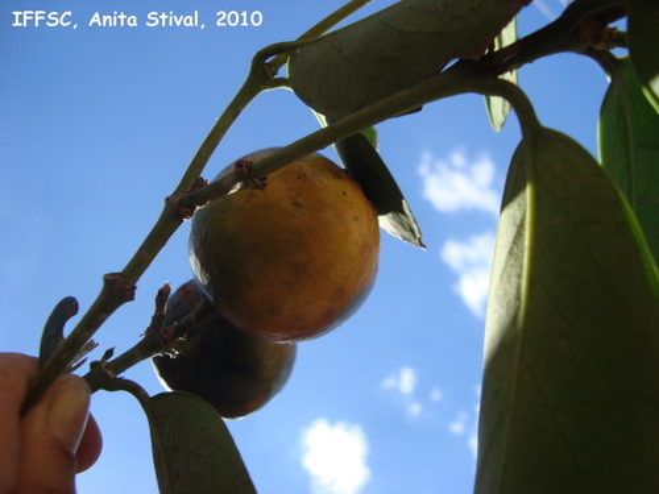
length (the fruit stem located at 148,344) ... 2.4 cm
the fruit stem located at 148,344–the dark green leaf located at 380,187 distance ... 4.7 cm
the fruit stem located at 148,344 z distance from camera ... 16.2 cm
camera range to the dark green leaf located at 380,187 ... 16.8 cm
